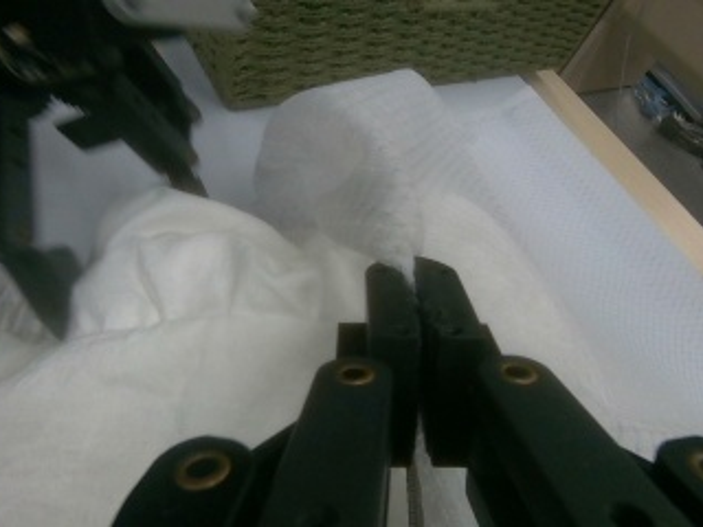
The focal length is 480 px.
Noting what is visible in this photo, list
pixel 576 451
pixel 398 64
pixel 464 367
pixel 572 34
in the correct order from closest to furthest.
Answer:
pixel 576 451 < pixel 464 367 < pixel 398 64 < pixel 572 34

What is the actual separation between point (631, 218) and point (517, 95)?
0.15m

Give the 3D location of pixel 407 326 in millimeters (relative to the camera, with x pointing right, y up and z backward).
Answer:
(10, -11, -81)

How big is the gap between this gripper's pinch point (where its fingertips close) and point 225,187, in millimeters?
215

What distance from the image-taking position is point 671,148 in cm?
155.5

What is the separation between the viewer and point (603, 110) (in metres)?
1.57

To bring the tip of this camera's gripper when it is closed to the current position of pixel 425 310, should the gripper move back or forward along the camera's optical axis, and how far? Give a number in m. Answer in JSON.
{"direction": "back", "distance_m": 0.026}

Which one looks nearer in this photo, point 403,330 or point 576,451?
point 576,451

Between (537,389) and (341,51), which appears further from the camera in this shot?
(341,51)

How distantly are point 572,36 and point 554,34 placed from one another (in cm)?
2.6

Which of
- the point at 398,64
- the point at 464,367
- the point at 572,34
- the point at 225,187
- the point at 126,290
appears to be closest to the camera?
the point at 464,367

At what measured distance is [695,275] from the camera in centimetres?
37.9

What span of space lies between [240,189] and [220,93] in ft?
0.28

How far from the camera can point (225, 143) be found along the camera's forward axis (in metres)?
0.32

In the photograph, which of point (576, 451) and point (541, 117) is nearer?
point (576, 451)

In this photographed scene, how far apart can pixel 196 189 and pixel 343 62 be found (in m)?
0.17

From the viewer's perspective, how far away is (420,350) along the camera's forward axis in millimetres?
81

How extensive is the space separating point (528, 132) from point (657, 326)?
7.51 inches

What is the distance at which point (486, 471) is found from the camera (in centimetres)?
6.8

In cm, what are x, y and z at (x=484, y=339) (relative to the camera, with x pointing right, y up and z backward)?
(2.1, -1.2, -7.6)

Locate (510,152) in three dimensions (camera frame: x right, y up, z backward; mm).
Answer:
(134, 93, -397)

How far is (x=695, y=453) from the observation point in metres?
0.05

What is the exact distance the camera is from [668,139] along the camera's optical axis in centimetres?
158.2

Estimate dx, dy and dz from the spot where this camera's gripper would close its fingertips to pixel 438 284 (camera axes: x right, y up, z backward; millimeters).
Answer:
(6, 2, 17)

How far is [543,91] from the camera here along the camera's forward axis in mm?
477

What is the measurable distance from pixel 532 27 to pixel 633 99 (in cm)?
154.1

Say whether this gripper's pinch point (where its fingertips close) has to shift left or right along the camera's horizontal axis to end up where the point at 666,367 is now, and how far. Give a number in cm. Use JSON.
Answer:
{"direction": "right", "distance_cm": 20.5}
